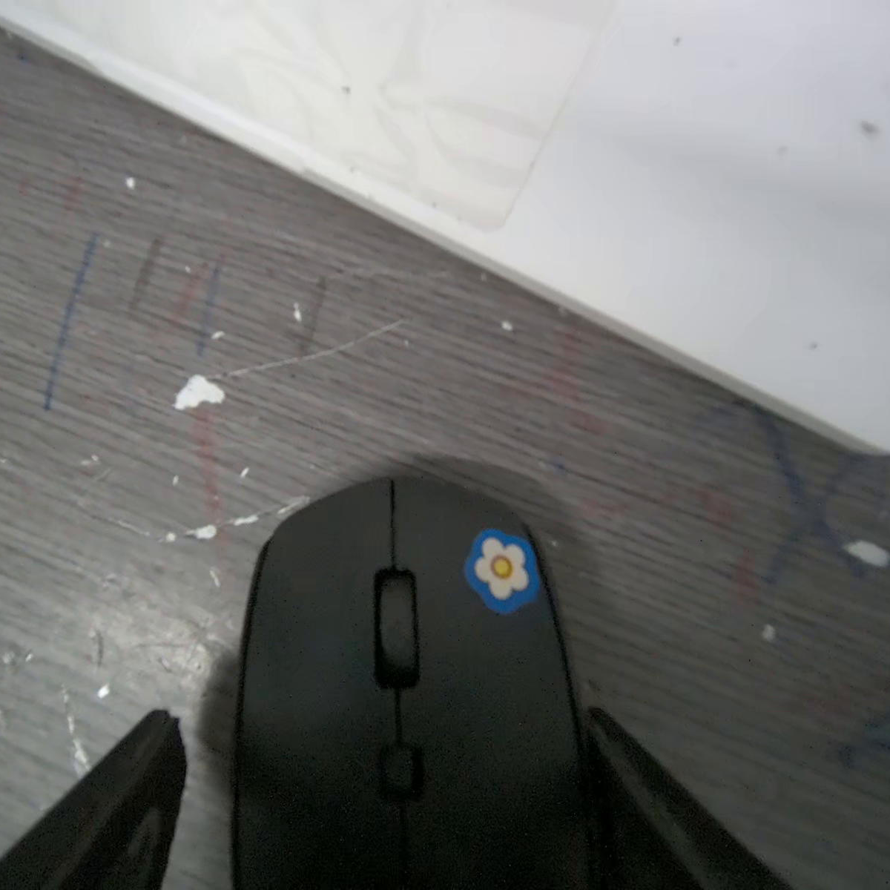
Prompt: How far in the gripper's pointing direction does the flower sticker at (502, 570) lie beyond the fingertips (cm)?
Response: 0.6 centimetres

Prompt: Along the gripper frame's vertical axis, how far is the flower sticker at (502, 570) from where the gripper points (cm)?
Response: 3.2 centimetres up

Prompt: How far do I need to slide sideways to line up with the flower sticker at (502, 570) (cm)?
Response: 2.0 centimetres right

